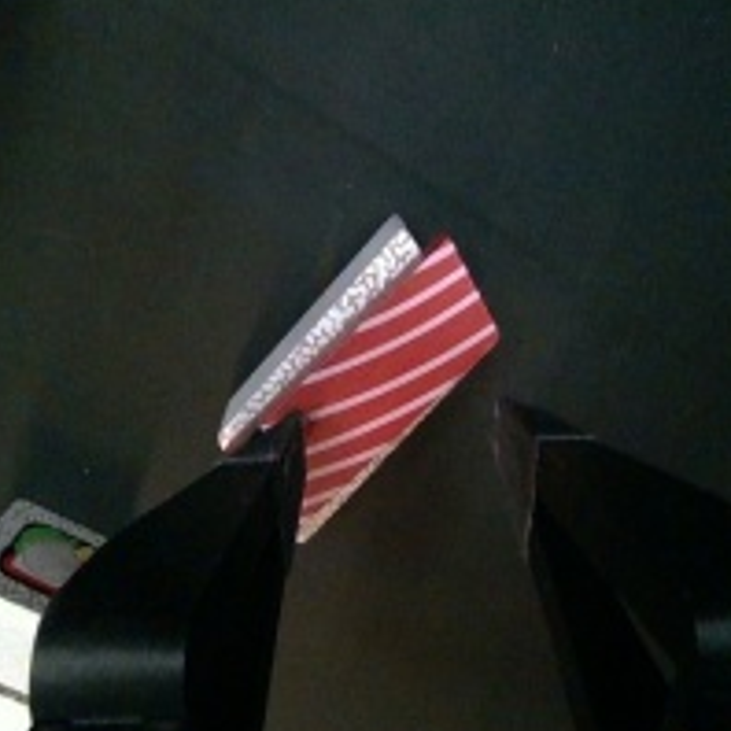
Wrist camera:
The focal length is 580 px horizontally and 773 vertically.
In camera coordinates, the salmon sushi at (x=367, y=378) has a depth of 15.2 centimetres.
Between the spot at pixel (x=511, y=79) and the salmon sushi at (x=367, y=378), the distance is 7.3 centimetres.
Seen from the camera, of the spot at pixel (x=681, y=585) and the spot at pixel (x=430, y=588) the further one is the spot at pixel (x=430, y=588).
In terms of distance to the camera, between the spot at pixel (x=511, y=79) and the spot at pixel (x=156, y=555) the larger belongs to the spot at pixel (x=511, y=79).
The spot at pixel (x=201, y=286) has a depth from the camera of 16.9 centimetres.
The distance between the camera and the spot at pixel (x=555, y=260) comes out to 16.9 centimetres.
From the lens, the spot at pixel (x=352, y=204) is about 16.5 centimetres away.
